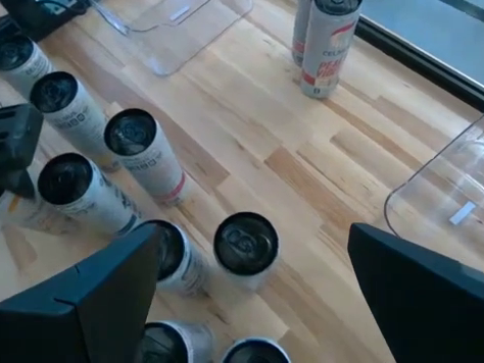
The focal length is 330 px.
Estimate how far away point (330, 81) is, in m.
0.468
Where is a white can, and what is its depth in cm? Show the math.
Location: (20, 62)
Endpoints: (5, 79), (36, 44)
Size in the image = sqrt((36 - 5)**2 + (79 - 44)**2) = 47 px
Actual size ~ 5.5 cm
Distance = focal length * actual size / size in the image = 330 * 5.5 / 47 = 38.6 cm
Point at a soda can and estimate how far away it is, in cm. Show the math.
Location: (134, 137)
Endpoints: (130, 172), (167, 142)
Size in the image = sqrt((167 - 130)**2 + (172 - 142)**2) = 48 px
Actual size ~ 5.0 cm
Distance = focal length * actual size / size in the image = 330 * 5.0 / 48 = 34.4 cm
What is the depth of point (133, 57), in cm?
57.2
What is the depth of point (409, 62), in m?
0.508
